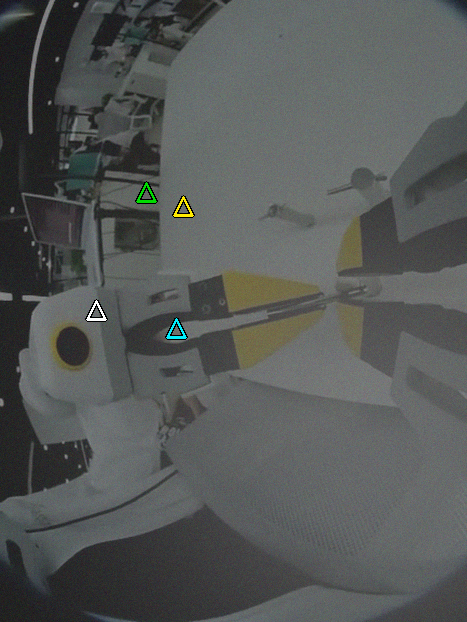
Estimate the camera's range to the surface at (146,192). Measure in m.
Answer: Roughly 1.818m.
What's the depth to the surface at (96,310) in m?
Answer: Roughly 0.122m.
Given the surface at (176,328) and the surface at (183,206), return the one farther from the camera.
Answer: The surface at (176,328).
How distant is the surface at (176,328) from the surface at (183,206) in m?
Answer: Roughly 0.278m.
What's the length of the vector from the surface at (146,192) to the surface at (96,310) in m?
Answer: Roughly 2.153m.
